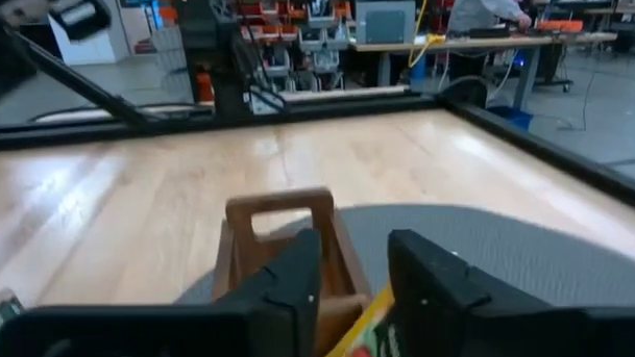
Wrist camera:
Operator: What's the distance to the surface at [405, 278] from the camera position? No need to be exact.
Robot: 3 in
Operator: How much larger is the depth of the surface at [224, 154] than that of the surface at [621, 333]? No need to be exact.
Robot: 16 in
Operator: which one is more distant the surface at [577, 210] or the surface at [381, 32]
Robot: the surface at [381, 32]
Operator: Find the depth of the surface at [532, 243]. No need to be exact.
Robot: 10 in
Operator: please estimate depth for the surface at [384, 60]
No need to be exact.
Robot: 87 in
Operator: Determine the distance from the surface at [405, 278] to the surface at [577, 210]. No need to be exact.
Robot: 12 in
